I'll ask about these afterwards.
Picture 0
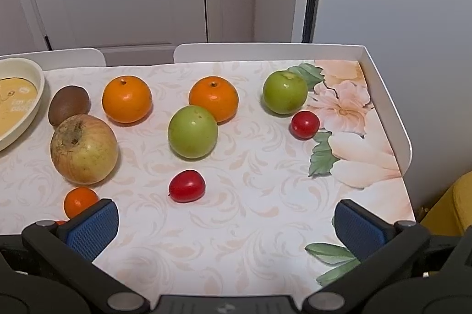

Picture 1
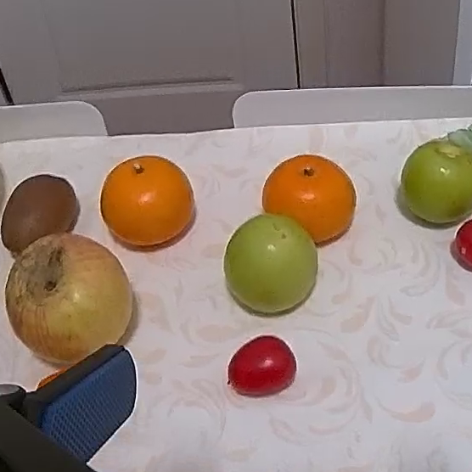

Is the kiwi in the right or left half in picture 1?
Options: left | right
left
